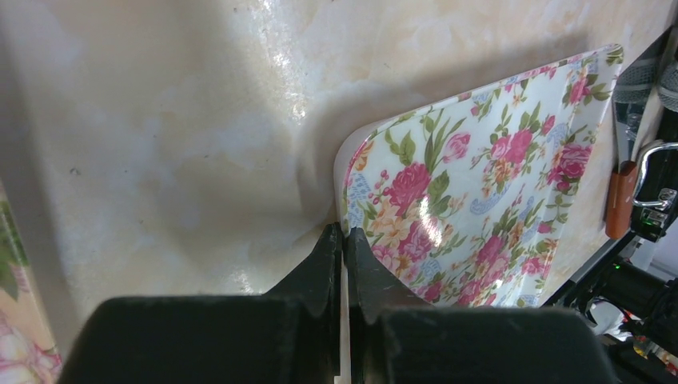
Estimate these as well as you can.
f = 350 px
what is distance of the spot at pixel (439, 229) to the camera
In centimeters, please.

19.9 centimeters or so.

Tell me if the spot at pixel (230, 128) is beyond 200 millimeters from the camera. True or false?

false

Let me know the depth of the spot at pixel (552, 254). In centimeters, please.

It's 30.6 centimeters away.

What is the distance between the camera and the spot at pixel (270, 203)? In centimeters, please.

Maybe 13.1 centimeters.

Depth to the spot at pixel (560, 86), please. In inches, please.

Maybe 8.4 inches.

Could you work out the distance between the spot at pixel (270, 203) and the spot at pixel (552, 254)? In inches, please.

Somewhere around 11.1 inches.

